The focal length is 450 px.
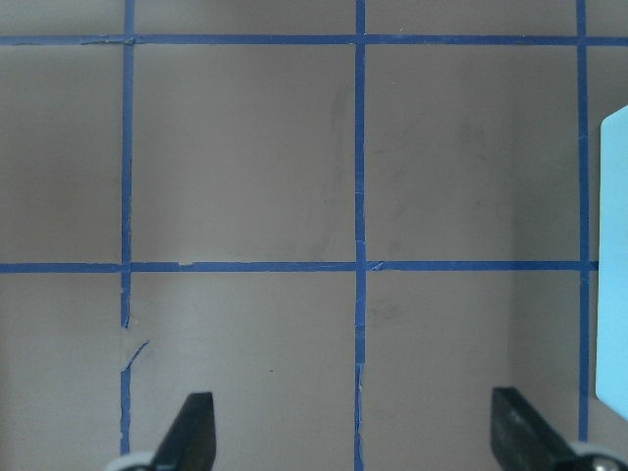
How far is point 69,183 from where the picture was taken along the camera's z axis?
0.475 meters

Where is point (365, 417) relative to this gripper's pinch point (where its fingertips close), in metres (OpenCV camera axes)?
(0.037, 0.136, 0.320)

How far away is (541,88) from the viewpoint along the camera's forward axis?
48.2 centimetres

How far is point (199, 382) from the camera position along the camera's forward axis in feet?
1.566

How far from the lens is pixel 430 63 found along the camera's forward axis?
1.576 ft

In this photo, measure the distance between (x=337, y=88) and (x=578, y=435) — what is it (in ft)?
1.480

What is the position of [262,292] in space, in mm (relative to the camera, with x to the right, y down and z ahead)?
(-60, 64, 478)

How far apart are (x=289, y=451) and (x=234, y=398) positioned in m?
0.082

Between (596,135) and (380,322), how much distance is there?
305mm

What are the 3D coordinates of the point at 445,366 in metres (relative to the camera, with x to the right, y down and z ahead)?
(0.134, 0.142, 0.481)

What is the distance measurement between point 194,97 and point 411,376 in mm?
373

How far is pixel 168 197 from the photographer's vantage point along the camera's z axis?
47.6cm

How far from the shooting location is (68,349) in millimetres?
475

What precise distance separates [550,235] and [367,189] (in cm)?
20.2

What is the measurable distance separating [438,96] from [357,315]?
247 millimetres

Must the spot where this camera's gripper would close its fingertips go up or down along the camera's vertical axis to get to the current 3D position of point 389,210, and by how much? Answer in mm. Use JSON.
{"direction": "up", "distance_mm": 83}

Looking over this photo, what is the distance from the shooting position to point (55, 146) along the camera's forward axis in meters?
0.475

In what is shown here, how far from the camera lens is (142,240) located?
1.562ft

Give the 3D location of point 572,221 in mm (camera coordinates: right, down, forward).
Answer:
(270, -12, 483)

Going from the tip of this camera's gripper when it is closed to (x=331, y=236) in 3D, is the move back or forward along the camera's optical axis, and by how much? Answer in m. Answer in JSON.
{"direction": "forward", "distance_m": 0.320}

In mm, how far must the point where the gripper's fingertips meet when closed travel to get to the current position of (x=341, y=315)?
321

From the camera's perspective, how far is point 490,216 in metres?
0.482
